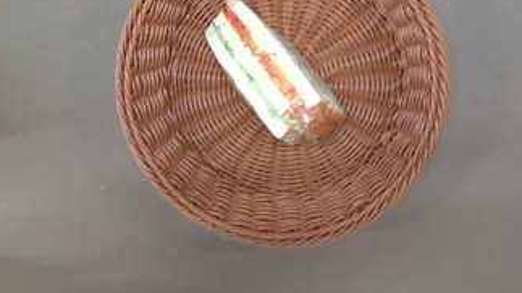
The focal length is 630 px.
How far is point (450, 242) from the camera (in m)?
0.626
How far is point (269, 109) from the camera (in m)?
0.506
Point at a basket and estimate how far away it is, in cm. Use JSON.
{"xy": [181, 135], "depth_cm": 60.0}
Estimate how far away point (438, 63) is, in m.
0.539
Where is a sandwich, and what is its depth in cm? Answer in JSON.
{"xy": [272, 70], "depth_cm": 50.6}
